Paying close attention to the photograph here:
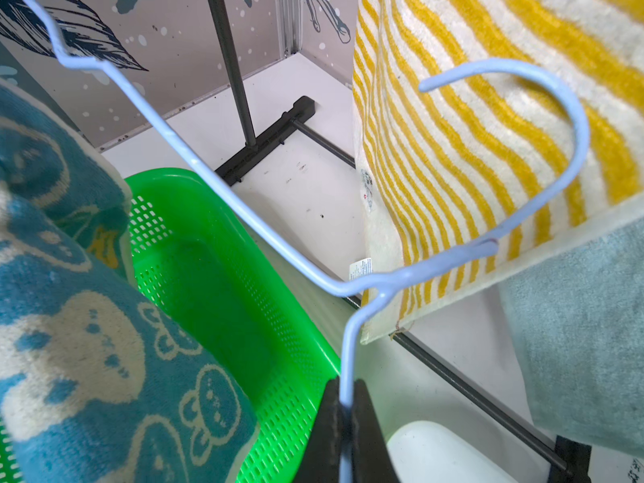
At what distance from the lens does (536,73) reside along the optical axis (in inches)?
3.54

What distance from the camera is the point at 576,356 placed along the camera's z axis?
0.744 ft

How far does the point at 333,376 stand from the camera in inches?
9.92

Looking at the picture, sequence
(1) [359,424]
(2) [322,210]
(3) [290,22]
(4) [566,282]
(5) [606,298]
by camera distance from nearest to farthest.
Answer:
(1) [359,424] → (5) [606,298] → (4) [566,282] → (2) [322,210] → (3) [290,22]

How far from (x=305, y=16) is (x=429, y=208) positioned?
60.7 cm

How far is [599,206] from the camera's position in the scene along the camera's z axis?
0.079m

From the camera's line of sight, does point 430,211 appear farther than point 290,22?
No

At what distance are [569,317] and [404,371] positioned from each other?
0.183 metres

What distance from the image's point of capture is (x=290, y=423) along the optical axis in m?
0.304

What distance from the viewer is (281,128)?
48.3 cm

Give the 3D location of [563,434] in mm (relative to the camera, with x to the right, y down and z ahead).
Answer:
(216, 160, 224)

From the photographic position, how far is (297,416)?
0.307 metres

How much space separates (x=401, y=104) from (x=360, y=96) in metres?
0.159

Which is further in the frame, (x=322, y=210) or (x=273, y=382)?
(x=322, y=210)

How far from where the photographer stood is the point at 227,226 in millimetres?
316

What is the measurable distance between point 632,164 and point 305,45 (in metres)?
0.720

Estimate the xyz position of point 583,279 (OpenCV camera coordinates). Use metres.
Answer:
(0.237, 0.032, 0.225)
